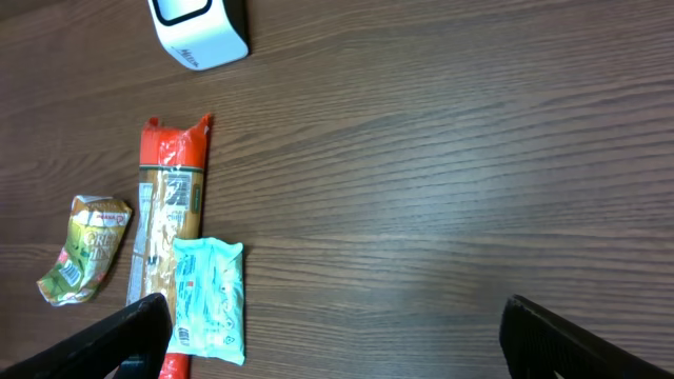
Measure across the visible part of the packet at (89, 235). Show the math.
Real span ≈ 13.9 cm
Endpoints: (60, 304), (106, 197)
Span in the image = √((106 − 60)² + (304 − 197)²) = 116 px
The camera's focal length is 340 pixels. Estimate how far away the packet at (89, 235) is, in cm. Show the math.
Distance from the camera = focal length × real span ÷ span in the image = 340 × 13.9 ÷ 116 = 40.7 cm
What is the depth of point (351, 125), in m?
0.361
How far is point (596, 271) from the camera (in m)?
0.281
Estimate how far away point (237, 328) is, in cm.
35.9
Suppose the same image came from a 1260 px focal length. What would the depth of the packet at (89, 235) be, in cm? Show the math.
Distance from the camera = focal length × real span ÷ span in the image = 1260 × 13.9 ÷ 116 = 151.0 cm
